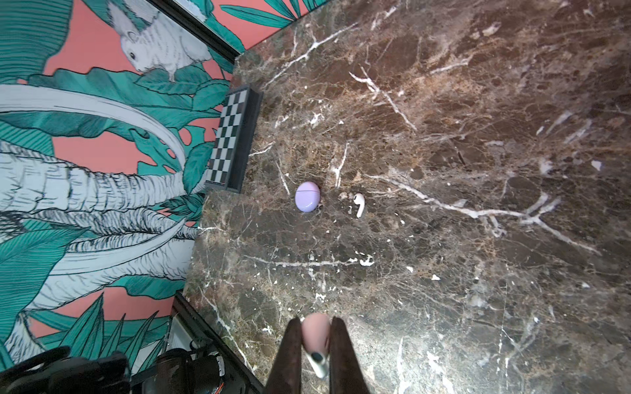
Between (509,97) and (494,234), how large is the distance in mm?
140

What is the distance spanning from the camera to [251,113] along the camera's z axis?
21.52 inches

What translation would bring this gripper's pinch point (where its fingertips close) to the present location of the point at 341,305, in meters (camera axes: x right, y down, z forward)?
(0.043, 0.088, 0.227)

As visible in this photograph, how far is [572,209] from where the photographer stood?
7.68 inches

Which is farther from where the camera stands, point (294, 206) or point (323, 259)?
point (294, 206)

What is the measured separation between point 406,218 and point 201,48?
2.503 feet

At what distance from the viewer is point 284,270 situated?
1.337 feet

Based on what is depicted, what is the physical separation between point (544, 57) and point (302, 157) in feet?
1.088

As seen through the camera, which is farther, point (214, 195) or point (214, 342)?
point (214, 195)

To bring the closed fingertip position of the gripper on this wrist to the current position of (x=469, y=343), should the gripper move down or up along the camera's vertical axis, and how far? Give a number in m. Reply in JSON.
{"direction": "down", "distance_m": 0.082}

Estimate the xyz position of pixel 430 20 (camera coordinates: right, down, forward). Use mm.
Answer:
(165, -241, 310)

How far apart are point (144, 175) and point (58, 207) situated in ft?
0.562

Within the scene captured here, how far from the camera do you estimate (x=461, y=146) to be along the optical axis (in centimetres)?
25.8

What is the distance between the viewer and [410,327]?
0.260 metres

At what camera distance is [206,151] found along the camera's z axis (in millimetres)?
712

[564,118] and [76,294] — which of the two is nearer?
[564,118]

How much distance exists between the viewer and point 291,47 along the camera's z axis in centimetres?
51.8

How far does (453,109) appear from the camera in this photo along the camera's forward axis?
0.271 meters

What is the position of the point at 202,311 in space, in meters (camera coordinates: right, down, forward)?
(-0.284, 0.259, 0.569)

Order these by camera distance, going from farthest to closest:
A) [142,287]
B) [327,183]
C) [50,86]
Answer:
[142,287] → [50,86] → [327,183]

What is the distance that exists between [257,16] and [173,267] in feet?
2.314

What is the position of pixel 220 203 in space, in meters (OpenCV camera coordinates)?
(-0.254, -0.002, 0.607)

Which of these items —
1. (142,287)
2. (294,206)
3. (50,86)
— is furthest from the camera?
(142,287)

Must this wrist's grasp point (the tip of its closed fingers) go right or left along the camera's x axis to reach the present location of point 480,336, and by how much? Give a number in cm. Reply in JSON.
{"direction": "right", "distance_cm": 16.8}

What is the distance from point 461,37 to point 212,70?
0.693 m

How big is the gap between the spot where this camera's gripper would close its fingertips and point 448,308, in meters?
0.215

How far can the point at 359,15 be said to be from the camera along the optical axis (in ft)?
1.301
